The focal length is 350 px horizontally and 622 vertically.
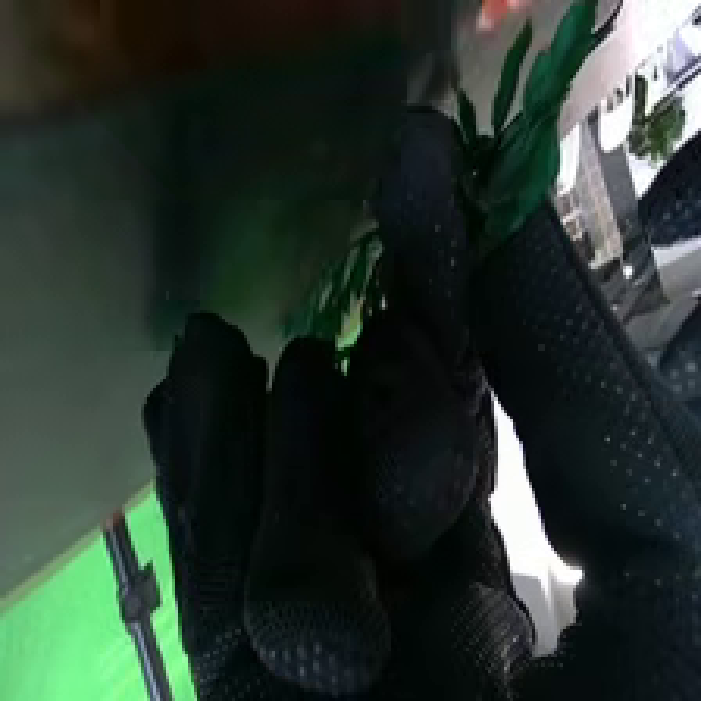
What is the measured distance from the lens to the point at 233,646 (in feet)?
0.244

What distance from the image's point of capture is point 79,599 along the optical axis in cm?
100.1

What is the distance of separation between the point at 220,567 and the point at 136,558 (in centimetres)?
40.5

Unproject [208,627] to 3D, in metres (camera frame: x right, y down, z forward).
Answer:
(-0.031, 0.034, 0.075)

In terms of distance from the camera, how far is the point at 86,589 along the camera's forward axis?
3.316ft

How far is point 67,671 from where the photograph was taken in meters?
0.969

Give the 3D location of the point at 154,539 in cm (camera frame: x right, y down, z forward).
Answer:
(-62.5, 33.8, 110.0)

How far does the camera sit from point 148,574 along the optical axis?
0.400 m

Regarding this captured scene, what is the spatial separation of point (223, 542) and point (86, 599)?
1.251m

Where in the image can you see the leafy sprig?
[539, 148]

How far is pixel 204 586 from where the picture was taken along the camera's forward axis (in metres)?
0.076

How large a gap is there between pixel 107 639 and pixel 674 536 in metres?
1.318

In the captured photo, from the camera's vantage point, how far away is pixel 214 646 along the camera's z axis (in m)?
0.075

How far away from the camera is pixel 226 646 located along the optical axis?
0.244 feet
